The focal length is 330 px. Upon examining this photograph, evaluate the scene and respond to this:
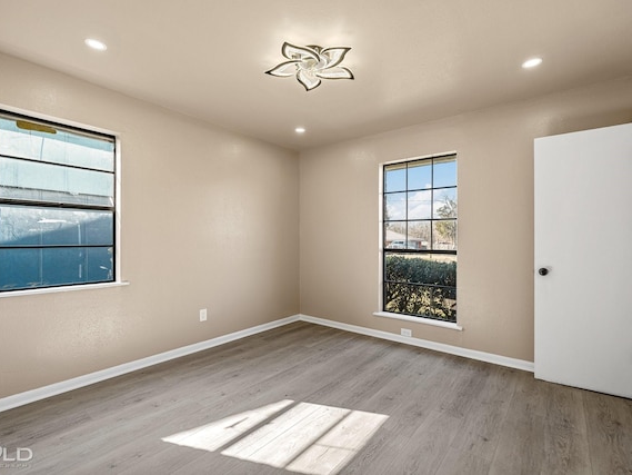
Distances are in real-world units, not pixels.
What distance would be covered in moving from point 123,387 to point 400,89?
358 centimetres

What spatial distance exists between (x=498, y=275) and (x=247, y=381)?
2.68 meters

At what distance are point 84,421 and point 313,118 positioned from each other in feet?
11.2

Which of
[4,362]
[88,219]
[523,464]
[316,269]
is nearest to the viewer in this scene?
[523,464]

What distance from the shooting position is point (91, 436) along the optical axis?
2.14m

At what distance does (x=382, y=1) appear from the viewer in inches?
77.1

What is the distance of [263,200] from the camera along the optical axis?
4601 millimetres

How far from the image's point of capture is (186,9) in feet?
6.58

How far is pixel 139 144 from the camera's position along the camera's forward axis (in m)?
3.28

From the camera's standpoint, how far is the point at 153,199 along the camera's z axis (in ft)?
11.1

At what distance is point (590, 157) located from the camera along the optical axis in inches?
109

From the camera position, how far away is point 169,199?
3511mm

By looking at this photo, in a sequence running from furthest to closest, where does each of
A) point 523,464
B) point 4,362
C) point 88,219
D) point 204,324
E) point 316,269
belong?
point 316,269, point 204,324, point 88,219, point 4,362, point 523,464

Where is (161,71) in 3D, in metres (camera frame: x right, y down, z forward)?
(-1.26, -1.36, 2.73)

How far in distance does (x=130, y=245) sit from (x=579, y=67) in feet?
13.6

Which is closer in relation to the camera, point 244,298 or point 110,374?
point 110,374

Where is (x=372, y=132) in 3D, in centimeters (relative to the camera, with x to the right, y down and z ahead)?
(72, -134, 429)

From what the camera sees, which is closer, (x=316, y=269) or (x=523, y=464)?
(x=523, y=464)

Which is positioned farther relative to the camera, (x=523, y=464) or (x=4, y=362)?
(x=4, y=362)

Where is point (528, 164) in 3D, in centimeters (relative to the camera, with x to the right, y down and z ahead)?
(205, -71, 325)

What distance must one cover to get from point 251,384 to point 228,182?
2359mm

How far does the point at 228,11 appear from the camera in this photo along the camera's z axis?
79.9 inches

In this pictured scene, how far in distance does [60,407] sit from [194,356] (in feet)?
4.16
